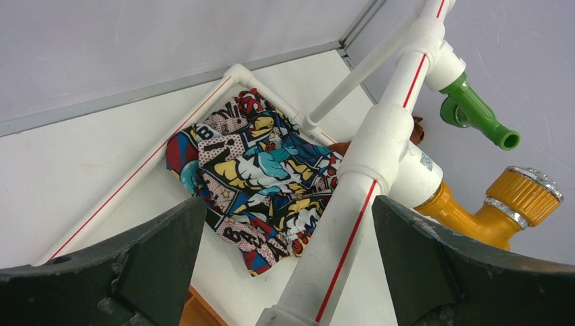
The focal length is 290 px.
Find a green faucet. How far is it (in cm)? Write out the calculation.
Pixel: (466, 112)
Endpoints: (445, 86), (497, 145)
Apparent size = √((497 − 445)² + (145 − 86)²) = 79 px
Real size ≈ 8.2 cm
Distance from the camera = focal length × real size ÷ apparent size = 290 × 8.2 ÷ 79 = 30.1 cm
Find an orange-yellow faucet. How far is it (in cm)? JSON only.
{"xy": [523, 195], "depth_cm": 20.1}
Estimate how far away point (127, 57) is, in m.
0.482
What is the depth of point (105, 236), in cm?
45.1
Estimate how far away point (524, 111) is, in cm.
64.5
